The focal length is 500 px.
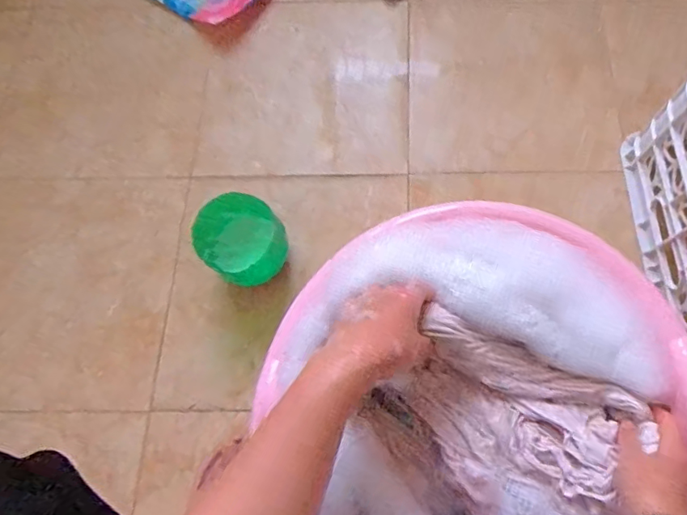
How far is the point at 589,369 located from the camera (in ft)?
1.439

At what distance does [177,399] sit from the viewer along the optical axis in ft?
2.125

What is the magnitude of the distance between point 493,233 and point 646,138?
292 mm

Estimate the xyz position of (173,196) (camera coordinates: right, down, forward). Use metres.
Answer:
(-0.222, -0.086, 0.712)

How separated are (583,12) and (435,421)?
2.239 ft

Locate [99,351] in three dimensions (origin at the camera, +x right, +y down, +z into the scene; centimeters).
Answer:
(-29.0, 11.0, 68.0)

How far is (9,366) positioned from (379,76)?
60.0cm

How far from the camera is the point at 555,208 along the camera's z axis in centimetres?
64.8

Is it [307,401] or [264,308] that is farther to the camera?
[264,308]

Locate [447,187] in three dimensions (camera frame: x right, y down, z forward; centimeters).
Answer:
(14.4, -9.8, 67.1)

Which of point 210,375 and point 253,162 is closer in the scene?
point 210,375

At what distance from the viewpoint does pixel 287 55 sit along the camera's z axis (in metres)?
0.753

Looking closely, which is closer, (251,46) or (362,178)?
(362,178)

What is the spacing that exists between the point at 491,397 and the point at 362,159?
366 mm

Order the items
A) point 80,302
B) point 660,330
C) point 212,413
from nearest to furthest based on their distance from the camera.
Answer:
point 660,330 → point 212,413 → point 80,302

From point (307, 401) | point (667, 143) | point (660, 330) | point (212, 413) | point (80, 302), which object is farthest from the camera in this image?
point (80, 302)

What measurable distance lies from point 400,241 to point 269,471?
223mm

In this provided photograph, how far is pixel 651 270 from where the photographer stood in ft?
1.899

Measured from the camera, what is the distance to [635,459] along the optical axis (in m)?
0.391

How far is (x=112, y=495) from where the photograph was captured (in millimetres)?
610

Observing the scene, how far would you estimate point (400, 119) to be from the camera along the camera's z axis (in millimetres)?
700

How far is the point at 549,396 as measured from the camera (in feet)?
1.504

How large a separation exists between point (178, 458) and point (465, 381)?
345 mm
